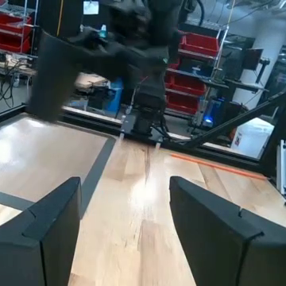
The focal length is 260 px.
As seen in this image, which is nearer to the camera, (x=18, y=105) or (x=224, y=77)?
(x=18, y=105)

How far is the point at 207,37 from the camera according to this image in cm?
347.5

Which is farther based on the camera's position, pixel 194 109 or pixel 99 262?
pixel 194 109

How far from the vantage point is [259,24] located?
145.86 inches

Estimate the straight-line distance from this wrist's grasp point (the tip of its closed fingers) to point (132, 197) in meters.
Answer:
0.360

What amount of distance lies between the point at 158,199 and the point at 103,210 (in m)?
0.119

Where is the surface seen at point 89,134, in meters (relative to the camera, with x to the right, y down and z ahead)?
(-0.149, -0.023, 0.699)

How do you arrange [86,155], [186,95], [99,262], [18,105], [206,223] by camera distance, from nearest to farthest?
[206,223] < [99,262] < [86,155] < [18,105] < [186,95]

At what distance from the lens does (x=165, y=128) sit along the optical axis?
77.6 centimetres

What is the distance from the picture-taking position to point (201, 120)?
3.657 meters

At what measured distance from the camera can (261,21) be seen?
3.698 meters

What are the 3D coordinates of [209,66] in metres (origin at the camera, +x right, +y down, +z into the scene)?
(0.851, -1.006, 3.547)

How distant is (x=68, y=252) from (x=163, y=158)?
2.000ft

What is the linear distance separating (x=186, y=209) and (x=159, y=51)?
0.440 meters

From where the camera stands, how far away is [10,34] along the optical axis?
3.962 m

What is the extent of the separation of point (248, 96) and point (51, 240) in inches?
152.92

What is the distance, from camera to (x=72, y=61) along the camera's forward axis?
1.246 ft

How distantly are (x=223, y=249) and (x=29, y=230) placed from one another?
51mm

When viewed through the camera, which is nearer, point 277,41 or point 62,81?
point 62,81

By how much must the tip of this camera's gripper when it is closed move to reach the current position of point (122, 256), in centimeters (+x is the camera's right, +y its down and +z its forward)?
(-1.9, 12.4, 21.5)

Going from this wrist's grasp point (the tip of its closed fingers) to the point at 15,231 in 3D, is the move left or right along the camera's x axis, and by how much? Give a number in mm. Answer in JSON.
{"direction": "left", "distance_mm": 24}

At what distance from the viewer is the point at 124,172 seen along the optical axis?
21.45 inches

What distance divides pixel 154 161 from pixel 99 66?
12.56 inches

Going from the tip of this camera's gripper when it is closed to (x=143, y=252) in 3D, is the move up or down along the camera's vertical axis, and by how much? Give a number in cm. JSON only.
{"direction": "down", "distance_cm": 12.5}

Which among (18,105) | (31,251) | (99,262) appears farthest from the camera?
(18,105)

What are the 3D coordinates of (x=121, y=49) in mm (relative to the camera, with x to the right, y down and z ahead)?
(-34, -144, 394)

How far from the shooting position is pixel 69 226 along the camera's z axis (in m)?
0.081
